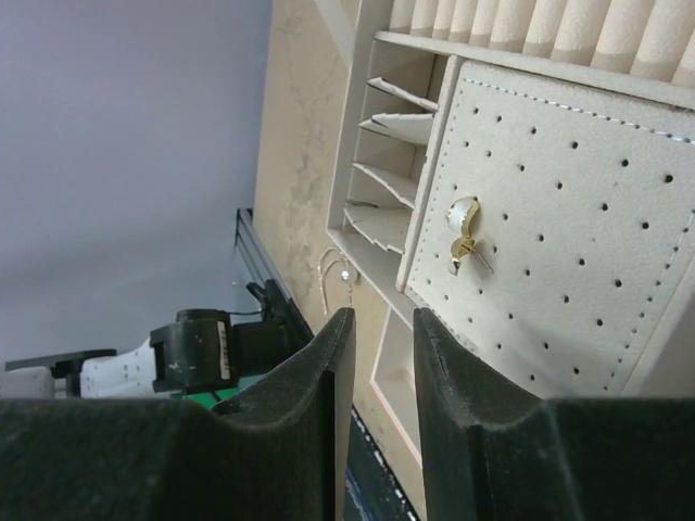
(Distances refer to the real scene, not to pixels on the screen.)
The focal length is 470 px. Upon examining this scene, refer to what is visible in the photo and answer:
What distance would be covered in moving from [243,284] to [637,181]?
27.63 inches

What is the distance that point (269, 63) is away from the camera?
2.009 feet

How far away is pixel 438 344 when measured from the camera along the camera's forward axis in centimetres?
10.6

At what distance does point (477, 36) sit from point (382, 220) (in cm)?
10.2

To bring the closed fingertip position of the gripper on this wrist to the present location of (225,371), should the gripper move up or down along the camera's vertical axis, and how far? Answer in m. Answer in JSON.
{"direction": "down", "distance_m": 0.099}

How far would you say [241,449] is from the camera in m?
0.05

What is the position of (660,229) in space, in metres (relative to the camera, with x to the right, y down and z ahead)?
(0.073, -0.007, 0.104)

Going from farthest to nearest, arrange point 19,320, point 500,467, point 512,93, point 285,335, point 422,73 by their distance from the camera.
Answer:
point 19,320
point 285,335
point 422,73
point 512,93
point 500,467

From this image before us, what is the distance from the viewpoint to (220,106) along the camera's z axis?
0.69 meters

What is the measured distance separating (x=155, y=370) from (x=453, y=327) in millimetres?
430

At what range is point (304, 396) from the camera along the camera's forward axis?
0.258 ft

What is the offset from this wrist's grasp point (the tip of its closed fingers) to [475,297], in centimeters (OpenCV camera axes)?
(3.4, -0.4, 1.5)

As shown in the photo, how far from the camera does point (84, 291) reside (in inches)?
29.45

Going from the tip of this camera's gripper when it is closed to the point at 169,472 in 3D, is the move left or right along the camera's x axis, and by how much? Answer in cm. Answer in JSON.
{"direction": "left", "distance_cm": 2.4}

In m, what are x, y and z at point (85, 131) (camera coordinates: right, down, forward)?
(-0.339, -0.167, 0.643)

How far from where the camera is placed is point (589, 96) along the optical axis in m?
0.12

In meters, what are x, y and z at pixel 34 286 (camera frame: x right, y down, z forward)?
(-0.451, 0.037, 0.717)

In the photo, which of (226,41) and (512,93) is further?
(226,41)

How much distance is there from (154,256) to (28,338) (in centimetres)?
22.1

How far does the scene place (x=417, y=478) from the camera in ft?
1.13

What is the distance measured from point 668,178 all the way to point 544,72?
47mm

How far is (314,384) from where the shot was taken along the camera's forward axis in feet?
0.28

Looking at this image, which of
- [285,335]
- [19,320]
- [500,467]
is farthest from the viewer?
[19,320]

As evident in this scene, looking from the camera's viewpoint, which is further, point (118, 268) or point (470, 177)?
point (118, 268)

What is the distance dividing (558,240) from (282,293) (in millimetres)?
498

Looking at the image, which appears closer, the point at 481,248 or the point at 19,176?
the point at 481,248

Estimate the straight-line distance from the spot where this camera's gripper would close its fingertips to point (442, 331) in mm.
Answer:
35
